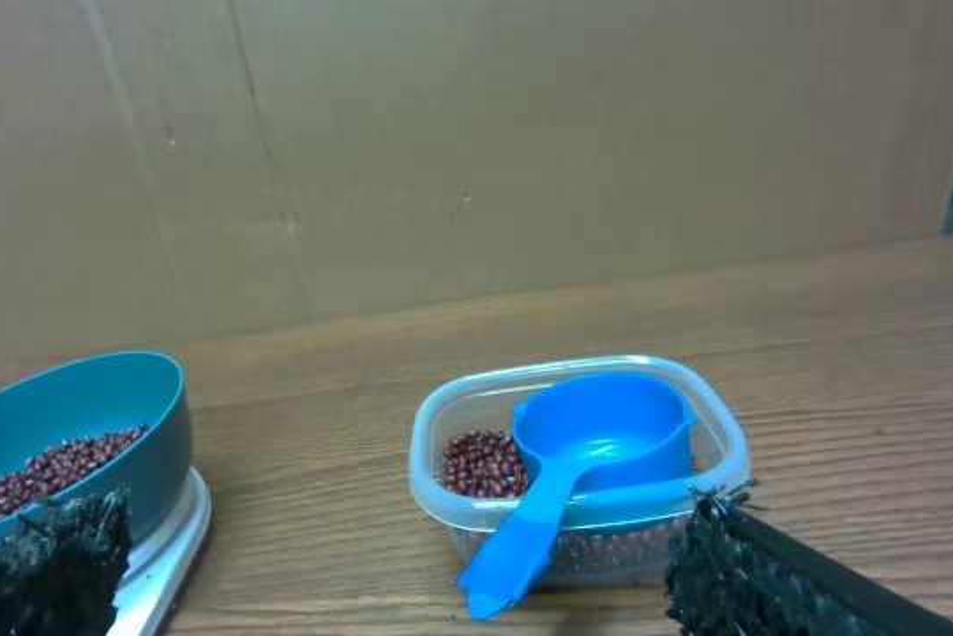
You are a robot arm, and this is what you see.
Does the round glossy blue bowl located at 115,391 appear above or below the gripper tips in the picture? Above
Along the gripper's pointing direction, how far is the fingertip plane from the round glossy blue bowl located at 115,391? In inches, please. Roughly 10.6 in
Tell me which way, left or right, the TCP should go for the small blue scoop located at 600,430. Right
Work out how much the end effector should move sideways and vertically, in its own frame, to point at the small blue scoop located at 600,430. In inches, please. Right 4.4 in, down 5.1 in
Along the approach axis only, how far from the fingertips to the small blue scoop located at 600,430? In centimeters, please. Roughly 20.6 cm
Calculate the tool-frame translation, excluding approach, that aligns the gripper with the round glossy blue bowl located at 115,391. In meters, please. Left 0.209 m, down 0.144 m
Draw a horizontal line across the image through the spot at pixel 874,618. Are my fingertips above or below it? Above
